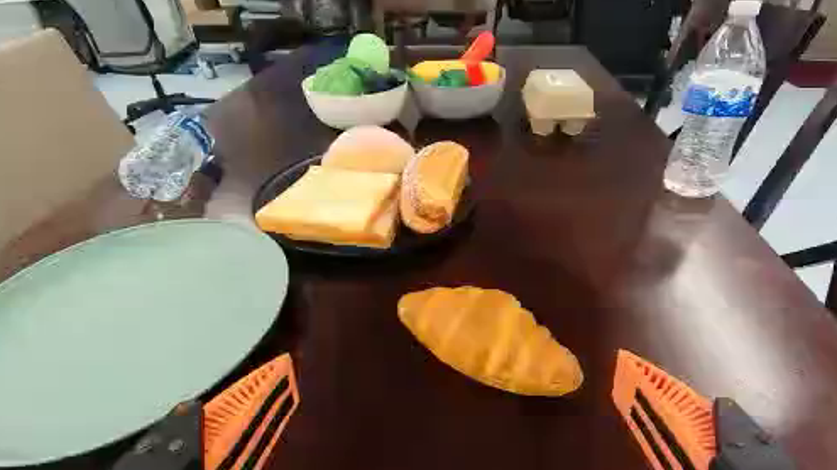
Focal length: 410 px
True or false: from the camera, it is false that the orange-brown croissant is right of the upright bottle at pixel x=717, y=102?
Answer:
true
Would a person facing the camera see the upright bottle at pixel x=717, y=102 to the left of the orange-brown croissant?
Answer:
yes
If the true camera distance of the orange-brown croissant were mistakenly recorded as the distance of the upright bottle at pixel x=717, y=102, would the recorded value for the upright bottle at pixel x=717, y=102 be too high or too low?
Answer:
too low
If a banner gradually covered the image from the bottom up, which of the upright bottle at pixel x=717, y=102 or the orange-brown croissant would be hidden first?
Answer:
the orange-brown croissant
